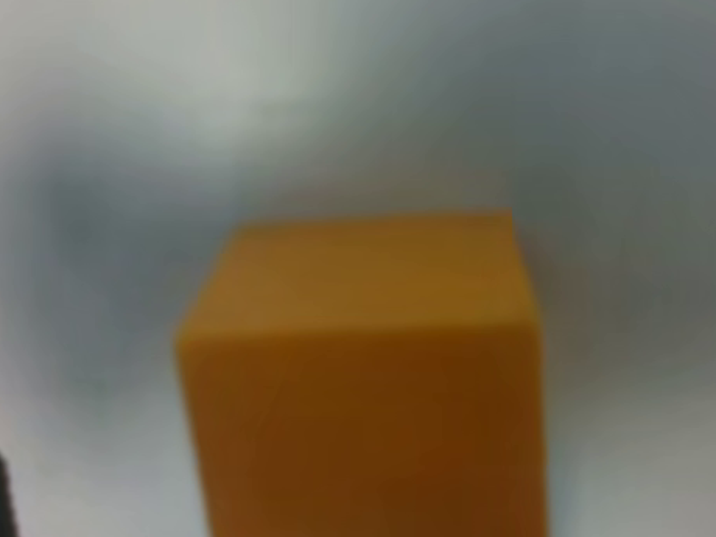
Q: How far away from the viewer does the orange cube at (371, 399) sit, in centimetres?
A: 12.0
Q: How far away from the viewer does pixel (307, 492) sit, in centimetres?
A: 12.5
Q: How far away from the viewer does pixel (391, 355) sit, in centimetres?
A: 11.8
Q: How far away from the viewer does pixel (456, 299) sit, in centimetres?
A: 12.3
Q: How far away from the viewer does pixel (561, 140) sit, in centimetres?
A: 14.8
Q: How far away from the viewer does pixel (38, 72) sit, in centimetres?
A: 15.0
